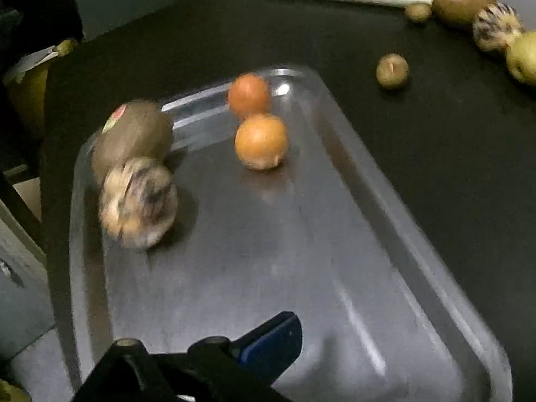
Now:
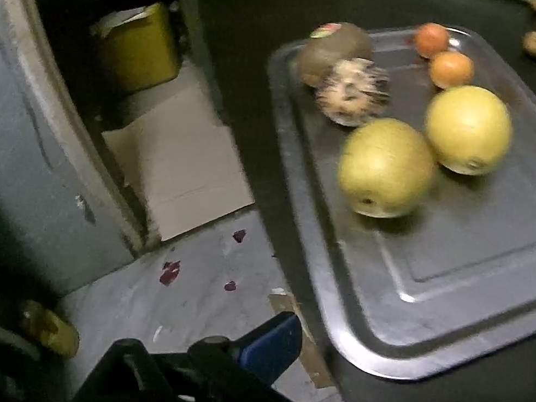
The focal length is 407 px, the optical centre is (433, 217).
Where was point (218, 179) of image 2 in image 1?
hidden
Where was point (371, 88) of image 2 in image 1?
[141, 203]
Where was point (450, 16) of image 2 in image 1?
[297, 45]
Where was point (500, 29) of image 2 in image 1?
[357, 52]
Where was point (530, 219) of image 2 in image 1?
[350, 354]
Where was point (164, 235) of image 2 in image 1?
hidden
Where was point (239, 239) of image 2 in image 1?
hidden
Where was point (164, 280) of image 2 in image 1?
hidden
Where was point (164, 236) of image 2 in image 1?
hidden
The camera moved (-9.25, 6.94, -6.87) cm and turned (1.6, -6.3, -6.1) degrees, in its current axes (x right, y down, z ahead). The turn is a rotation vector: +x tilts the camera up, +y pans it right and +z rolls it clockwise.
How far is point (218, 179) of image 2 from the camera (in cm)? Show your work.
In image 1: hidden, so can't triangulate
Depth by eye ≈ 115.5 cm
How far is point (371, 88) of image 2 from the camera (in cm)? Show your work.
In image 1: (141, 203)
Lens distortion: too large to triangulate
Depth by eye ≈ 26.0 cm
